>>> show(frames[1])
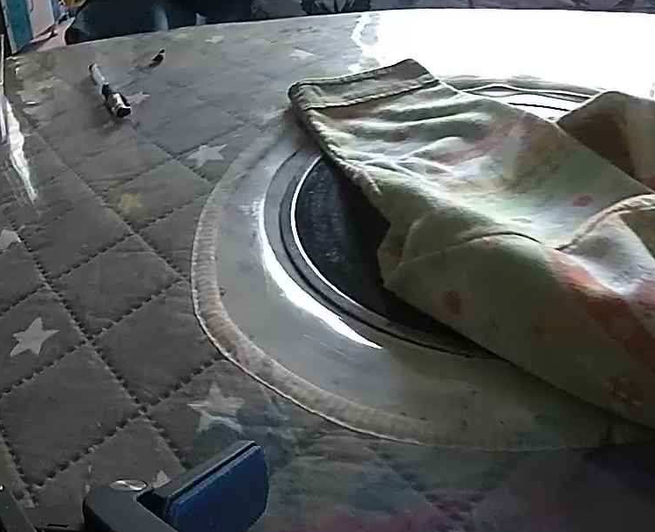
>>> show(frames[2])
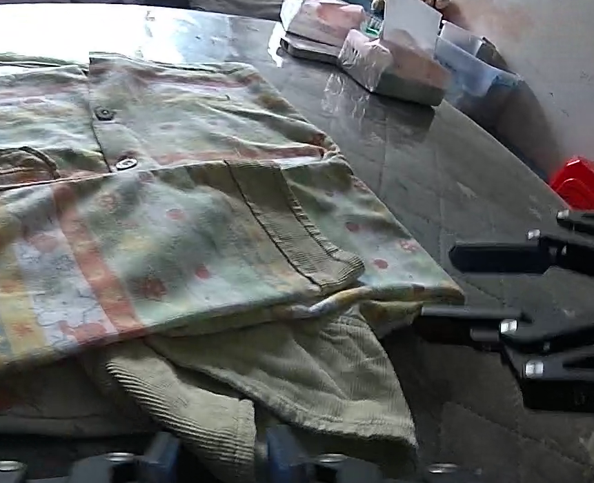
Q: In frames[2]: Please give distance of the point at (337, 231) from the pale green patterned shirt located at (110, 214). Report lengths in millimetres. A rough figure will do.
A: 137mm
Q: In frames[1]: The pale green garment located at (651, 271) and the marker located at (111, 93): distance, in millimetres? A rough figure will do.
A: 425mm
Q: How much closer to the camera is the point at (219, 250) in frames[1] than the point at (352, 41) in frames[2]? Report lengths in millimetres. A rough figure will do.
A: 294mm
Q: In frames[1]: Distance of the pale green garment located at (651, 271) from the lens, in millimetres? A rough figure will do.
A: 193mm
